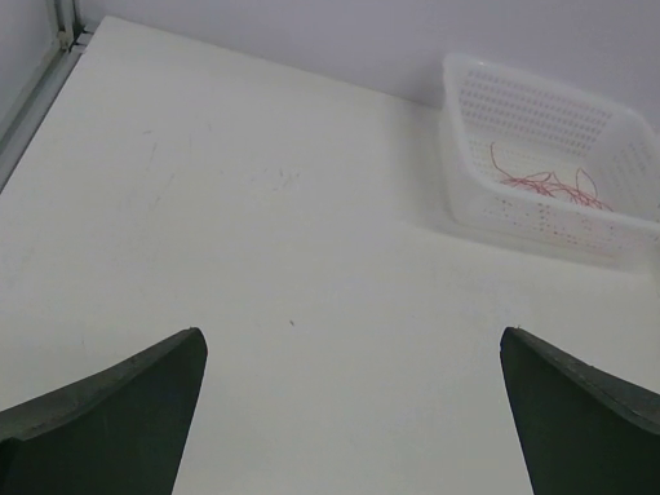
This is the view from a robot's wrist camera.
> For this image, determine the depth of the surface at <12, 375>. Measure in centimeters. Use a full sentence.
Looking through the camera, the surface at <12, 375> is about 40.3 cm away.
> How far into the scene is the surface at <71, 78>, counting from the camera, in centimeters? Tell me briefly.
The surface at <71, 78> sits 63.9 cm from the camera.
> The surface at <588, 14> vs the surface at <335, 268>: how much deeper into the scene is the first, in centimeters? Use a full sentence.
The depth offset of the surface at <588, 14> relative to the surface at <335, 268> is 11.7 cm.
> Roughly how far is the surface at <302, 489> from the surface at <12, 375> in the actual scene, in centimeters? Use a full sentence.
A straight line from the surface at <302, 489> to the surface at <12, 375> would be 25.4 cm long.
